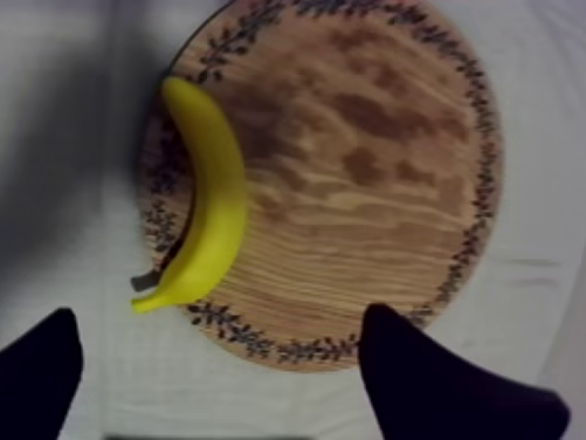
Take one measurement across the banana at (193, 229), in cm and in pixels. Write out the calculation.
Real span: about 12.5 cm
Opposite edges: (183, 303), (211, 98)
Span in the image = sqrt((211 - 183)^2 + (303 - 98)^2) = 207 px
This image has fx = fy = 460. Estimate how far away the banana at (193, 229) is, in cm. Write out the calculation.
Depth = focal length * real span / span in the image = 460 * 12.5 / 207 = 27.8 cm
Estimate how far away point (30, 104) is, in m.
0.25
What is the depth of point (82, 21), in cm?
24.7
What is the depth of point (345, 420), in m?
0.40
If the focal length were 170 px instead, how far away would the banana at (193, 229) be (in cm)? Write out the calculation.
Depth = focal length * real span / span in the image = 170 * 12.5 / 207 = 10.3 cm
